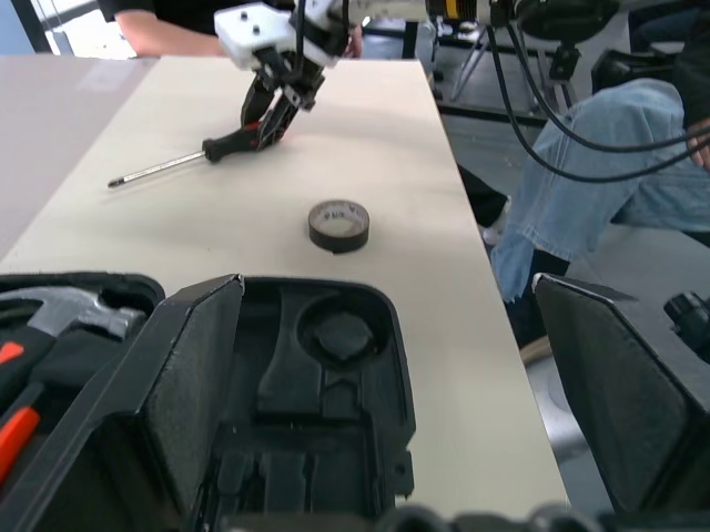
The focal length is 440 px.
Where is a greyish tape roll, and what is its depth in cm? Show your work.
Pixel: (338, 222)
Edges: (310, 226), (368, 226)
Span in pixels = 368 − 310 = 58 px
True span ≈ 4.7 cm
Depth = focal length × true span ÷ span in pixels = 440 × 4.7 ÷ 58 = 35.7 cm
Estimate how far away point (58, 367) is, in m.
0.243
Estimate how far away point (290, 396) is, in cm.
23.7
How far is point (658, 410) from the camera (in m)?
0.063
